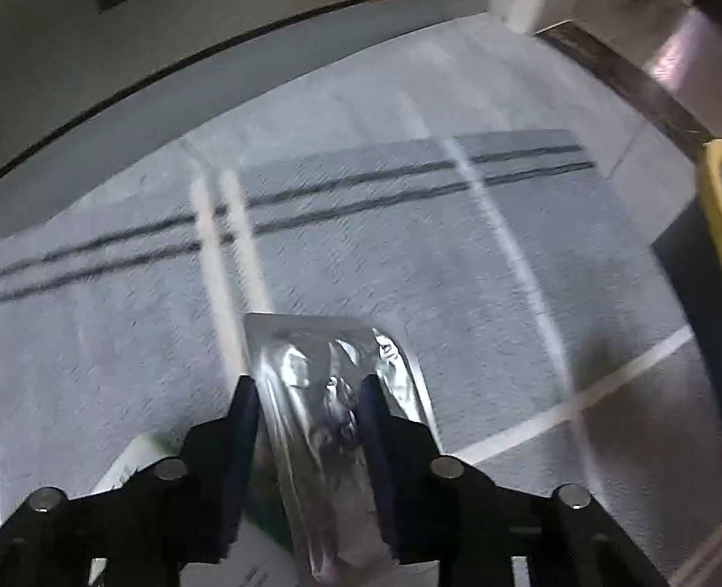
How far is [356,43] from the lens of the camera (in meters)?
0.61

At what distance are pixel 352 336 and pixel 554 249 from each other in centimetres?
11.7

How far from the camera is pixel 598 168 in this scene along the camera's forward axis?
0.747 ft

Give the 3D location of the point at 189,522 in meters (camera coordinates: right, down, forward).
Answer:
(-0.030, 0.043, 0.065)

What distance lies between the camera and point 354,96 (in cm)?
57.0

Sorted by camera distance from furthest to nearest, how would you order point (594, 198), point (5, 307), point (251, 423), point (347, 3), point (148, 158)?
point (347, 3), point (148, 158), point (594, 198), point (5, 307), point (251, 423)

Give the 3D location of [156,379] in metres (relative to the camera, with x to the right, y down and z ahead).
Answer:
(-0.076, 0.033, 0.144)

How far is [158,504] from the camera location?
6.5 cm

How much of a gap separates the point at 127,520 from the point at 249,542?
5.7 cm

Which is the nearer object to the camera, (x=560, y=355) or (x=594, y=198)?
(x=560, y=355)

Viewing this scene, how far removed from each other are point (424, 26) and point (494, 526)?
842 millimetres

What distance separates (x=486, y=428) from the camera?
0.15 m

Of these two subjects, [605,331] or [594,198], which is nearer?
[605,331]

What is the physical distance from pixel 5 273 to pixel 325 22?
55.2 cm

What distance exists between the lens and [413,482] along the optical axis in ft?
0.26

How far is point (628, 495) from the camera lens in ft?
0.47

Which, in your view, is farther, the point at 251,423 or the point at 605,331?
the point at 605,331

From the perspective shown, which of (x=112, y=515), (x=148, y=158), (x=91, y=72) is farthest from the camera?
(x=148, y=158)

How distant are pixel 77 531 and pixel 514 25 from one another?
1.05 meters

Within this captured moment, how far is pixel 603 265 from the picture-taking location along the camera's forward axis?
19.4cm

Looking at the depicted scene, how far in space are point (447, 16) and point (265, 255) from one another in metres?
0.79

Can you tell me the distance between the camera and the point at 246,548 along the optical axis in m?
0.10

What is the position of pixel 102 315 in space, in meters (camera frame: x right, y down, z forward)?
(-0.105, 0.009, 0.150)
